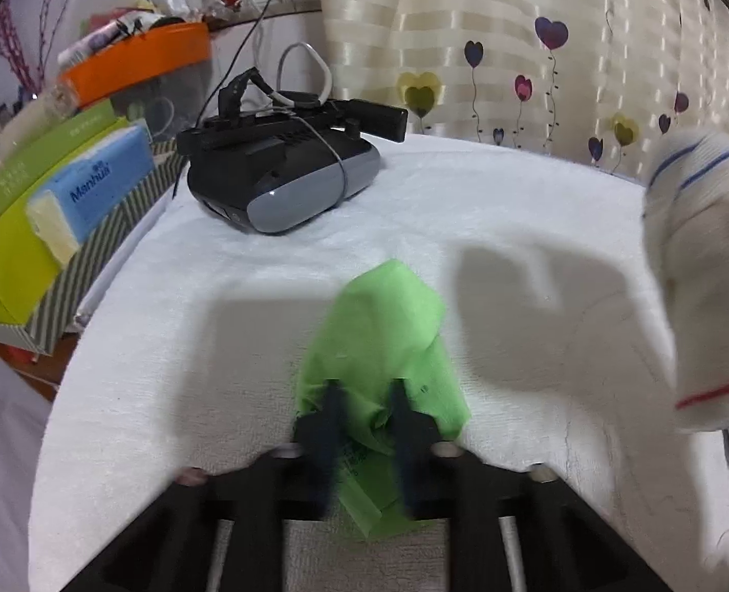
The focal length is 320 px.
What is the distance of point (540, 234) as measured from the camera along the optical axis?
210 millimetres

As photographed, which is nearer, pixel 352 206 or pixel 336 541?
pixel 336 541

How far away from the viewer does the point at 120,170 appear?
210 millimetres

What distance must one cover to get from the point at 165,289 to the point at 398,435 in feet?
0.554

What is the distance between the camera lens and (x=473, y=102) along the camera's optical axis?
0.410m

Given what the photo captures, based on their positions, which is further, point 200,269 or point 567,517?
point 200,269

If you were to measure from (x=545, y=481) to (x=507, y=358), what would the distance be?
0.271 feet

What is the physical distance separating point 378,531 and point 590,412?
0.112 m

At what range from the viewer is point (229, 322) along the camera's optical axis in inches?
6.09

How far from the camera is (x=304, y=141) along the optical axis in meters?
0.190

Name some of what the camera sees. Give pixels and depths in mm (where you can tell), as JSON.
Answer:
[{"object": "stripy box", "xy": [103, 247], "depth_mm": 202}, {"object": "striped curtain", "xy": [543, 37]}, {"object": "orange tub", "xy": [144, 58]}, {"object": "green box", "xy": [11, 262]}, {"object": "green cloth", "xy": [389, 334]}, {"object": "blue tissue pack", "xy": [103, 185]}]

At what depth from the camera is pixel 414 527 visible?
0.090 m

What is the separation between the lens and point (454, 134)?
1.464 ft

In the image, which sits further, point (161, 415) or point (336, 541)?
point (161, 415)

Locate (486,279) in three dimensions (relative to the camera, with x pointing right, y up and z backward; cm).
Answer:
(7.1, 1.0, -17.6)

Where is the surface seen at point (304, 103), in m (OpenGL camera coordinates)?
(-0.046, 0.151, -0.210)

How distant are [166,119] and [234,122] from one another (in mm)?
359

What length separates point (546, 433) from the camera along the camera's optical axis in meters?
0.113
